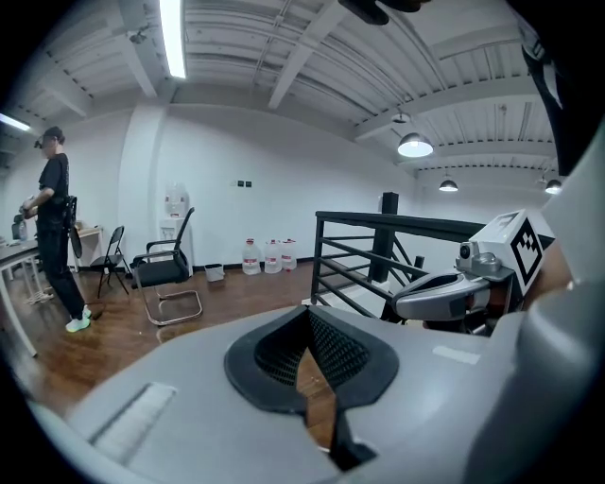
Question: How far is the spot at pixel (417, 186) from where the picture was taken in meters?
Answer: Somewhere near 3.91 m.

Question: Estimate depth: the spot at pixel (267, 120). Measure in meters.
Answer: It's about 1.78 m away.

Question: What is the true 3D distance from the spot at pixel (196, 295) to the spot at pixel (233, 287) in meters?
Answer: About 0.43 m, straight-line.

